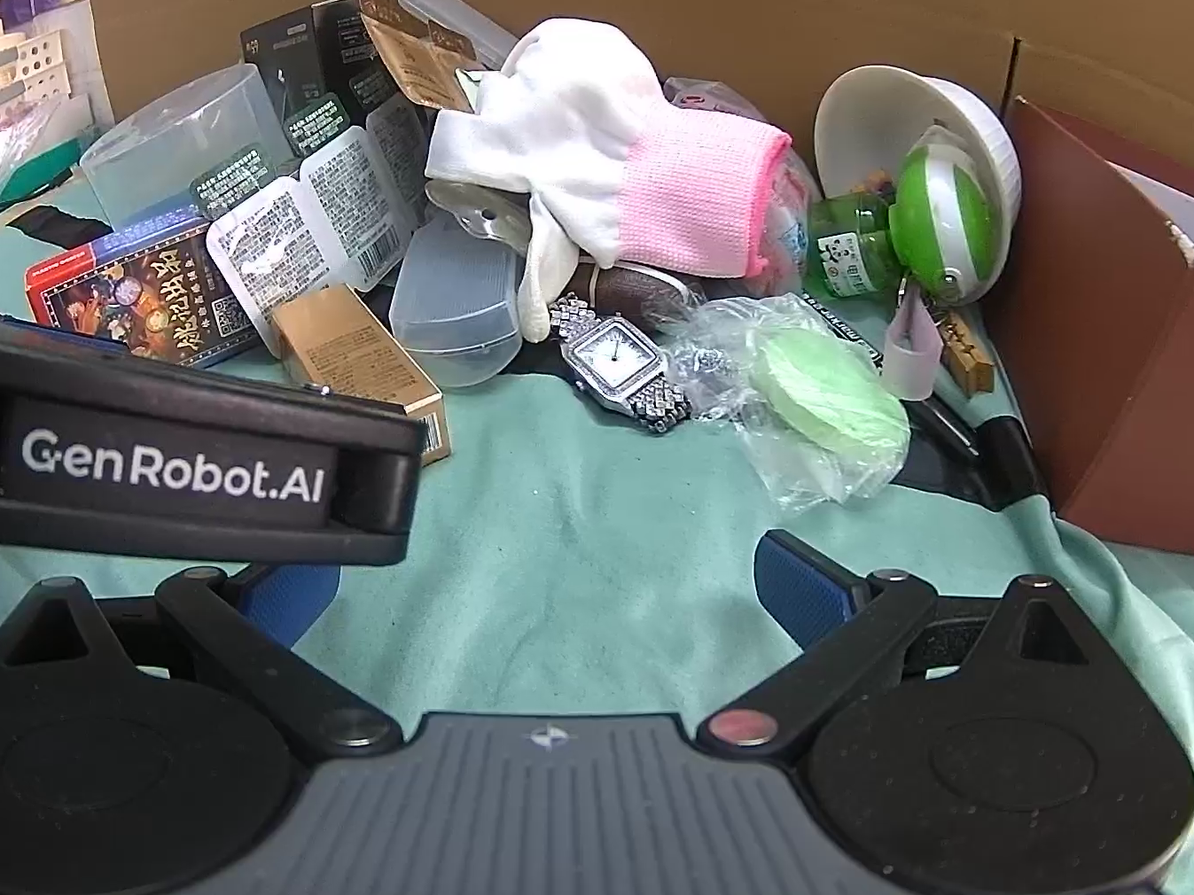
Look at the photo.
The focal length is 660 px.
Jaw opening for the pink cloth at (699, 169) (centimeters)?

4.6

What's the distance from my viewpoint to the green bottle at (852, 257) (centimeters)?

23.1

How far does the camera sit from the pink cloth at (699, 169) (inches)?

8.0

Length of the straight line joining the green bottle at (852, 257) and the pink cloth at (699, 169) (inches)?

3.0

